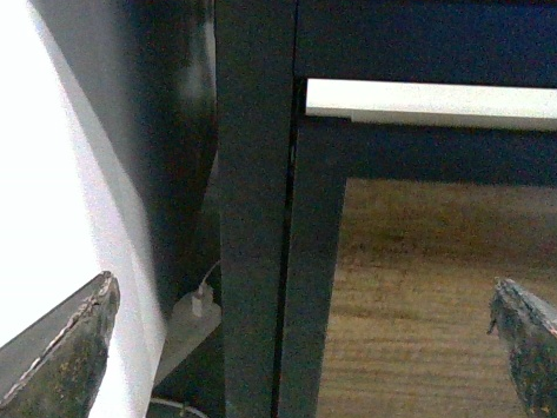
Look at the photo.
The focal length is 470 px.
**Which is farther from the spot the photo was taken from, the spot at <8, 77> or the spot at <65, 330>?
1) the spot at <65, 330> 2) the spot at <8, 77>**
2) the spot at <8, 77>

**Which is farther from the spot the photo was taken from, the spot at <550, 377> or the spot at <369, 309>?
1) the spot at <369, 309> 2) the spot at <550, 377>**
1) the spot at <369, 309>

**Which is farther from the spot the photo was taken from, the spot at <68, 332> or the spot at <277, 50>?
1) the spot at <68, 332> 2) the spot at <277, 50>**
2) the spot at <277, 50>

